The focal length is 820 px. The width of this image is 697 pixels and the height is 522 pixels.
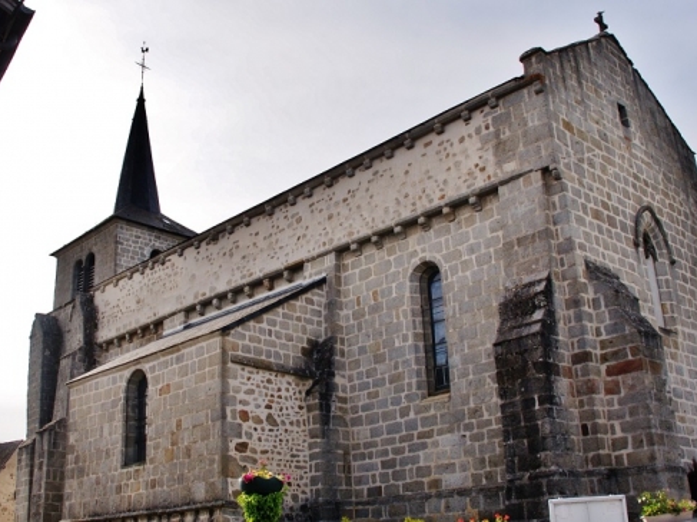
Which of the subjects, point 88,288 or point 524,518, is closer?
point 524,518

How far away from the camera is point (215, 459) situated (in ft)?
45.8

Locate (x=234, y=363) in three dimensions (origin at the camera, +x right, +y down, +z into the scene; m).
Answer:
(-2.05, 1.85, 14.72)

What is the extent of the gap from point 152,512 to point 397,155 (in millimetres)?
8325

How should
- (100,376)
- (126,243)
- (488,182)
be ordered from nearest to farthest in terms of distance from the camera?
(488,182) → (100,376) → (126,243)

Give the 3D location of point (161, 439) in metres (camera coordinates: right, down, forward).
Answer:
(-3.52, 3.36, 15.37)

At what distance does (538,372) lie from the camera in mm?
12656

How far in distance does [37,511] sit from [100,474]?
4.00m

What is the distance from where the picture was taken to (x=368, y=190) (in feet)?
56.2

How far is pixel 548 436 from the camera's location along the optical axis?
12.3m

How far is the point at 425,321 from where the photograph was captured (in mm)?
15556

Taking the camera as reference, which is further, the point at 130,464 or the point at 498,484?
the point at 130,464

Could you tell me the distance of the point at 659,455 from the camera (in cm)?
1217

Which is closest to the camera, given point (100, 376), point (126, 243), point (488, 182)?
point (488, 182)

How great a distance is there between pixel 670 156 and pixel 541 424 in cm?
816

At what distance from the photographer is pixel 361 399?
16.0 meters

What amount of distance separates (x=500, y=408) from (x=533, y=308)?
5.50 feet

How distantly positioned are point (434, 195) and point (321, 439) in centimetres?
509

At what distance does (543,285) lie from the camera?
43.9 feet

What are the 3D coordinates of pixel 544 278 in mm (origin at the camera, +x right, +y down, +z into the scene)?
(3162, 278, 13482)

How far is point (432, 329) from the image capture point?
15.5m

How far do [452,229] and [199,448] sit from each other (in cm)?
602

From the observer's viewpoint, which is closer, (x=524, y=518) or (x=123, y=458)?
(x=524, y=518)
